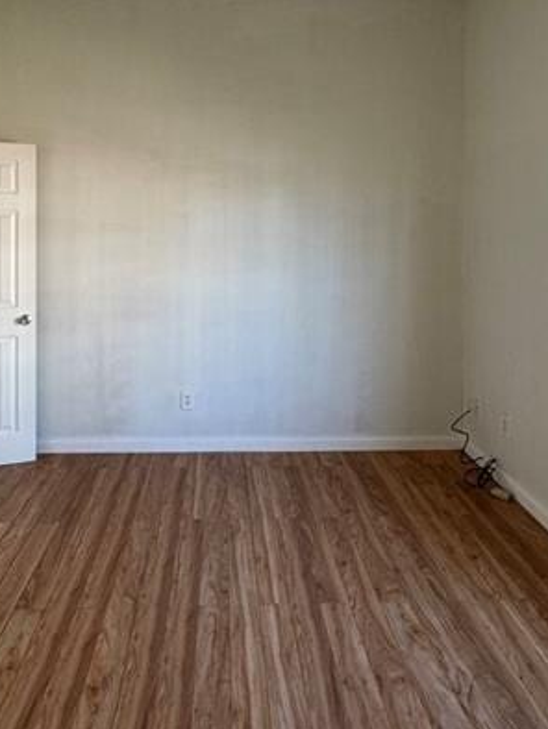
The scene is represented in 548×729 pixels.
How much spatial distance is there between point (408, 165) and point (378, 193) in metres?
0.28

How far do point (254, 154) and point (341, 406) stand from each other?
1799 millimetres

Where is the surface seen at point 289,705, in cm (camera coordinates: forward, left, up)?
(219, -4, -102)

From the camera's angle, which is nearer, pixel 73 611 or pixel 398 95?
pixel 73 611

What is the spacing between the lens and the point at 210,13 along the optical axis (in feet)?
11.9

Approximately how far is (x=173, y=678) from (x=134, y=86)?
3.26m

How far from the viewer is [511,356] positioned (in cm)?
361

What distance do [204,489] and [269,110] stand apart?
7.94 feet

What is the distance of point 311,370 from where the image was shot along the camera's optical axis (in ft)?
13.8

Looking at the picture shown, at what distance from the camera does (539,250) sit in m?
3.18

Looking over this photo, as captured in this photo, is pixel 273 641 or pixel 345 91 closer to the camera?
pixel 273 641

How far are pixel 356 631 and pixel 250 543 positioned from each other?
74 cm

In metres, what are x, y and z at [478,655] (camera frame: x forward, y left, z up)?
(2.44, -0.70, -0.97)

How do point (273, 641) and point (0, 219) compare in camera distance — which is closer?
point (273, 641)

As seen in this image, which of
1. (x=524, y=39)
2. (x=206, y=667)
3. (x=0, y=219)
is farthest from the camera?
(x=0, y=219)

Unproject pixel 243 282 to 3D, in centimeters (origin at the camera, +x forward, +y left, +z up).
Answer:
(406, 21, 59)

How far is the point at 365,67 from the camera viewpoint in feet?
12.4

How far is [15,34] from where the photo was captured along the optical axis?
140 inches

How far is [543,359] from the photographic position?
3272mm

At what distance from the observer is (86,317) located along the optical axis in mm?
4022

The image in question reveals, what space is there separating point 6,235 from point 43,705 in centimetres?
261

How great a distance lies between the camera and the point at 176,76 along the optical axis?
3.70 metres

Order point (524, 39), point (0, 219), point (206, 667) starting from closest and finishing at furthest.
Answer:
point (206, 667)
point (524, 39)
point (0, 219)
